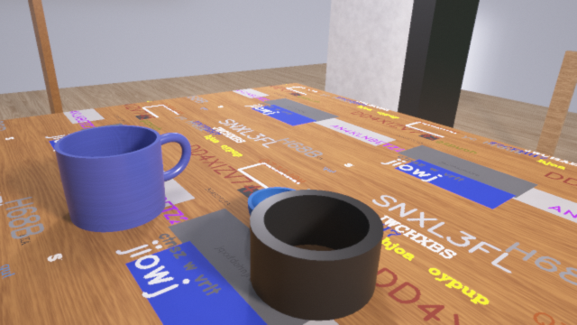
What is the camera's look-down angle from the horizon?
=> 23 deg
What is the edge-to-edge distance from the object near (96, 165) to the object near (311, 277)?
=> 112 mm
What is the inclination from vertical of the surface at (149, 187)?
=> 1 deg
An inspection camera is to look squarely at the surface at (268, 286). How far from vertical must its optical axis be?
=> 90 deg
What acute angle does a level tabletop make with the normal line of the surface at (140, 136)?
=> 0 deg
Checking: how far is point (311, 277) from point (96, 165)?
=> 198 mm
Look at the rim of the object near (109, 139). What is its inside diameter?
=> 81 mm
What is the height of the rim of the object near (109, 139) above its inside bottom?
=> 67 mm
